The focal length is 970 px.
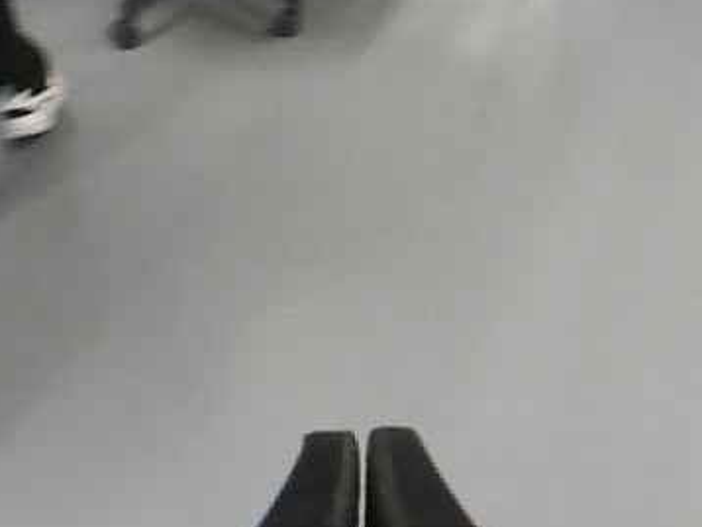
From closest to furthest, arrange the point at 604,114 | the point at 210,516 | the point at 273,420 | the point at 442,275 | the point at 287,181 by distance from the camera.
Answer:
the point at 210,516 < the point at 273,420 < the point at 442,275 < the point at 287,181 < the point at 604,114

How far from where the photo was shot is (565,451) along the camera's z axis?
133.3 cm

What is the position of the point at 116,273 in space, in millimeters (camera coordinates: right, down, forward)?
(-390, 16, 1616)

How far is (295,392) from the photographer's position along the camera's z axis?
1.418 metres

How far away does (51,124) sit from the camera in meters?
1.948

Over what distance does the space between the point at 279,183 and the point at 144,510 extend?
714mm

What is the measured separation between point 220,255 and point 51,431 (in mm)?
423

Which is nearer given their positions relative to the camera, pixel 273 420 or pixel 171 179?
pixel 273 420

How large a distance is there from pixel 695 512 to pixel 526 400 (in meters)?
0.268

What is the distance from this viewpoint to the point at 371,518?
0.100 metres

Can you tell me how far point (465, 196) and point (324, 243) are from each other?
282 millimetres

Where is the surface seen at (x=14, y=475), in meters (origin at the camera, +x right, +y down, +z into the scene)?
(-0.451, 0.285, 1.313)

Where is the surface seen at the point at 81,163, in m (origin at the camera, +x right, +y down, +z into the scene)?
(-0.511, -0.190, 1.843)

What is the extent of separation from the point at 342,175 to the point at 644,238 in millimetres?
553

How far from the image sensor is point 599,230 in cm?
167.7

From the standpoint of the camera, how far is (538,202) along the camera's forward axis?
1.738 meters

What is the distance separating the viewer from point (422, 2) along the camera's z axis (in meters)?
2.292

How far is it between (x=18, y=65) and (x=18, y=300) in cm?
54.8

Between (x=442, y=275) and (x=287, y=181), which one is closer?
(x=442, y=275)

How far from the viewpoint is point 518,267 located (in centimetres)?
161.0

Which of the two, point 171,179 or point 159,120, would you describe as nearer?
point 171,179

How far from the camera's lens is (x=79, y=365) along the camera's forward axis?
1.462 m

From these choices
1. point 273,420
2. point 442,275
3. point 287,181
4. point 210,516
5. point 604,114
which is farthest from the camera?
point 604,114
